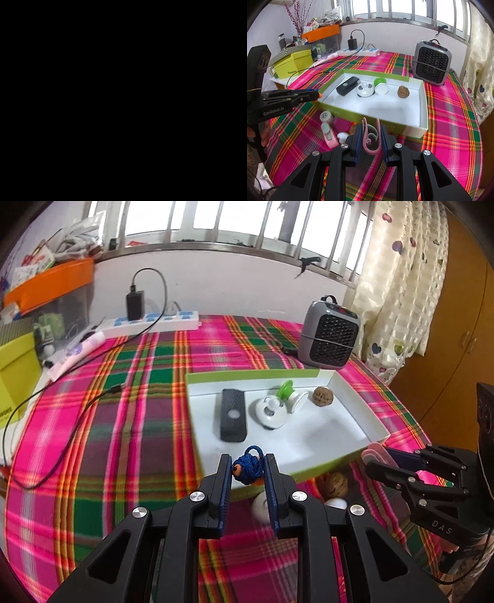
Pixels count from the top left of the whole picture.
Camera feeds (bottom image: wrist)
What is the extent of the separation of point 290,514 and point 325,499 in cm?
12.3

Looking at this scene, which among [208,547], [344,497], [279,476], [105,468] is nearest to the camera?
[279,476]

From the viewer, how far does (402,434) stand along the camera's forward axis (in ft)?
0.886

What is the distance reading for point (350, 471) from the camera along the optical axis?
0.648 feet

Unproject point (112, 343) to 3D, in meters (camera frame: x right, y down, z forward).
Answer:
(-0.286, -0.144, 0.310)

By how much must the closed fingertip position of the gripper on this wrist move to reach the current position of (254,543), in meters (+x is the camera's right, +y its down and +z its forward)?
(0.007, 0.076, 0.001)

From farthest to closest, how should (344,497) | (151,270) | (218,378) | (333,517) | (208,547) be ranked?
(151,270) → (218,378) → (344,497) → (208,547) → (333,517)

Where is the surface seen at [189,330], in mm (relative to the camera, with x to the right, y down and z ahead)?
(-129, -179, 387)

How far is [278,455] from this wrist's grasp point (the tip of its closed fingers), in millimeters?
78

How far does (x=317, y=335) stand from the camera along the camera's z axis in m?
0.305

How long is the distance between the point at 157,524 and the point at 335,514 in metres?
0.076

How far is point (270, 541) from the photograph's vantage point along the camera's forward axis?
0.443 feet

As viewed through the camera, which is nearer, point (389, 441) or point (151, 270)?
point (389, 441)

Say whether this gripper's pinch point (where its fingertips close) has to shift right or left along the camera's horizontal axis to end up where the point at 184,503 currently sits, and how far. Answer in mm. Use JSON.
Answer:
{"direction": "left", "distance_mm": 27}

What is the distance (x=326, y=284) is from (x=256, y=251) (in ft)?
0.961

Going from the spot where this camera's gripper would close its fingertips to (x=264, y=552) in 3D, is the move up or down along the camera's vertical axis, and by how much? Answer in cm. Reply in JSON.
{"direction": "down", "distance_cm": 8.3}

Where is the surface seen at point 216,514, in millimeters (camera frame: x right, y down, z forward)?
(-13, 44, 72)

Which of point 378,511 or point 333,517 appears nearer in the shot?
point 333,517

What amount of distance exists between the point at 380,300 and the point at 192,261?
0.710m

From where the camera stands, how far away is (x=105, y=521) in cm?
11.2

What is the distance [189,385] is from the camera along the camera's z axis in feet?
0.741

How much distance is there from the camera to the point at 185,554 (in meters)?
0.047

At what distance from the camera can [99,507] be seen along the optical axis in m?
0.119

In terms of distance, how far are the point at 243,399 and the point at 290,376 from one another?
94 mm

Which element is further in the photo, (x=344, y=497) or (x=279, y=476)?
(x=344, y=497)

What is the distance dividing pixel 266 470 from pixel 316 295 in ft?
2.319

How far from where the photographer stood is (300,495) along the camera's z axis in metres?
0.078
